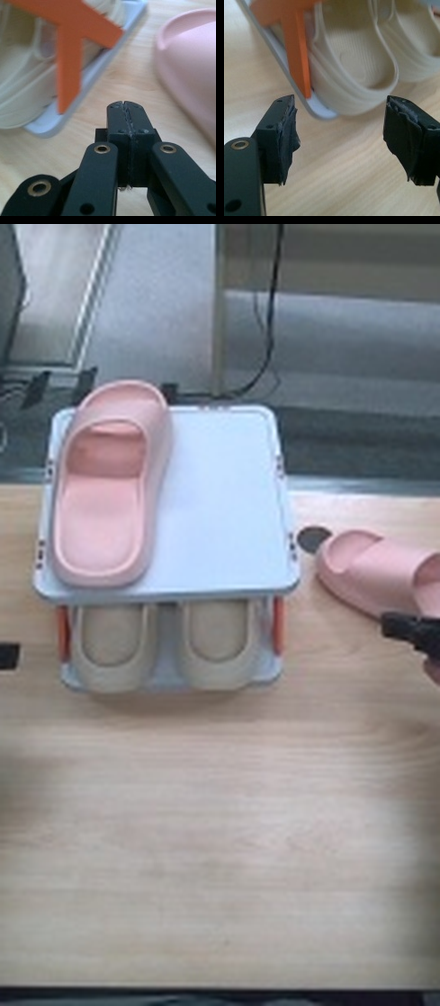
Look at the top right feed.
* **nearer of the orange strut located at (297, 50) and the surface at (286, 83):** orange strut located at (297, 50)
* **the surface at (289, 146) depth (cm):** 9
* **the surface at (227, 50) depth from viewpoint (cm):** 22
* **estimated depth of the surface at (370, 104) (cm):** 20
* **distance camera to the surface at (423, 153) (cm):** 8
* **spatial distance the surface at (227, 50) to the orange strut located at (297, 50) (cm):** 9
* **depth to the surface at (352, 48) (cm):** 23
* **estimated depth of the surface at (309, 158) (cm):** 20
